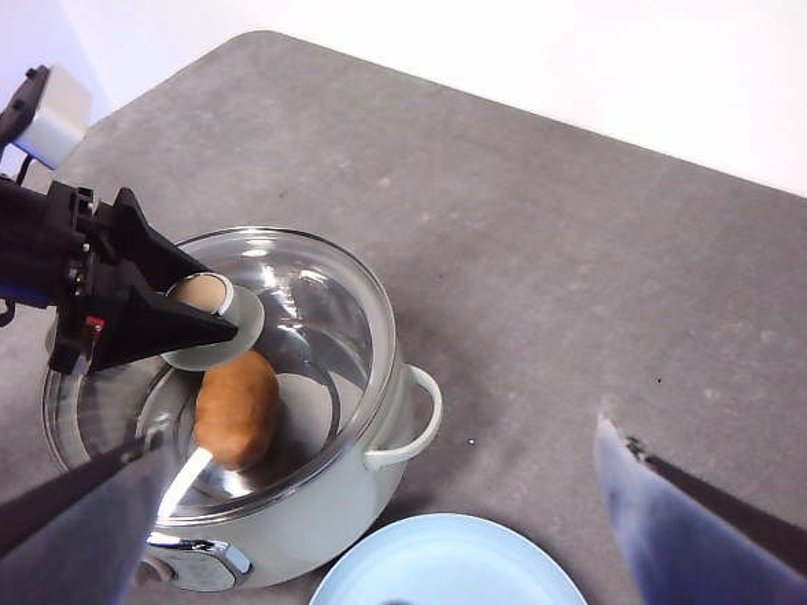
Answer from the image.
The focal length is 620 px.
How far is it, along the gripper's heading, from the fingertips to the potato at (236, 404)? 26.9 centimetres
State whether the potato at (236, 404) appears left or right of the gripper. left
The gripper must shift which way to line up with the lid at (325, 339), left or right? left
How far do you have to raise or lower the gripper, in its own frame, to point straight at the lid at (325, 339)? down 12.5 centimetres
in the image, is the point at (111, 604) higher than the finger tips no
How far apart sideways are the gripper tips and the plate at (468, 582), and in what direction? right 1.0 centimetres
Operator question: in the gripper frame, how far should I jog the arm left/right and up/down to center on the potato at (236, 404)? left 10.4 centimetres / down 13.4 centimetres
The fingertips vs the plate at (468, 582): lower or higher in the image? higher
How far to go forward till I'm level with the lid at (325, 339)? 36.6 centimetres
